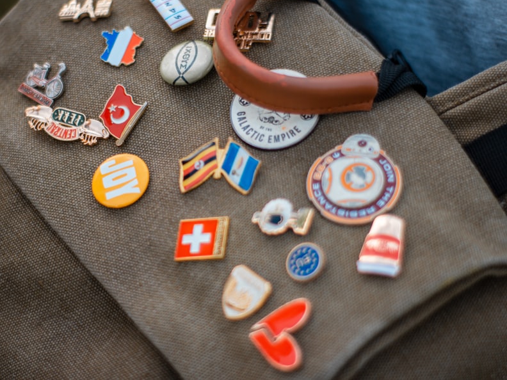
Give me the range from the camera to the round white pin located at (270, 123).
13.6 inches.
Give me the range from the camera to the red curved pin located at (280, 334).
12.4 inches.
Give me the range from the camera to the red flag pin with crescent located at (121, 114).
14.4 inches.
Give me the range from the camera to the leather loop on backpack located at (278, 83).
12.8 inches.
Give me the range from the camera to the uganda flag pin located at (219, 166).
13.5 inches.
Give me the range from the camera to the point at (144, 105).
14.3 inches.
